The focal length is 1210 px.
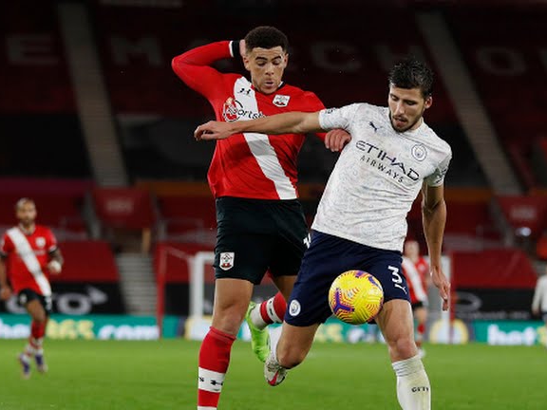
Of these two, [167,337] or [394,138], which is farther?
[167,337]

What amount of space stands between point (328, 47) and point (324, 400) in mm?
28316

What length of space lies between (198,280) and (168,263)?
10.2 feet

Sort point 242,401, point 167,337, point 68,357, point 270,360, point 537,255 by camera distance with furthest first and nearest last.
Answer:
point 537,255 > point 167,337 > point 68,357 > point 242,401 > point 270,360

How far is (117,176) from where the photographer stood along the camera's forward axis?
34.2 m

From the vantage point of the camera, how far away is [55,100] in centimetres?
3535

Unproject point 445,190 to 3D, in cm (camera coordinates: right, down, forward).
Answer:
(481, -41, 3378)

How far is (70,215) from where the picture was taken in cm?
3217

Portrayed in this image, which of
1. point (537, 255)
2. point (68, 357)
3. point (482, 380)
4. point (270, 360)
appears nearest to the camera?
point (270, 360)

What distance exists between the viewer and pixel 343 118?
280 inches

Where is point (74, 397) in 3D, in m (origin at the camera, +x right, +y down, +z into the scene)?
(-1.82, 1.76, 11.17)

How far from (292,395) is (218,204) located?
4.51 metres

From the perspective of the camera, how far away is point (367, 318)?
694cm

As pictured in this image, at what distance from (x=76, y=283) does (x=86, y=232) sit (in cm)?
343

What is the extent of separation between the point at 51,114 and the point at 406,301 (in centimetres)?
2901

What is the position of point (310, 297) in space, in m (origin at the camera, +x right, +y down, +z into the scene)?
(0.22, 0.55, 7.21)

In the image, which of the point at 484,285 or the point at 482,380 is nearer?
the point at 482,380

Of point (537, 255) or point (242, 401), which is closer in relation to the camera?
point (242, 401)

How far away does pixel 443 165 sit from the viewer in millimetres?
7224

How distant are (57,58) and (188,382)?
24730 mm

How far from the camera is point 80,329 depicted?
1090 inches

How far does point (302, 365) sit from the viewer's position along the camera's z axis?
16.9 meters

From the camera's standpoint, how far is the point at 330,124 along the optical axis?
23.4ft
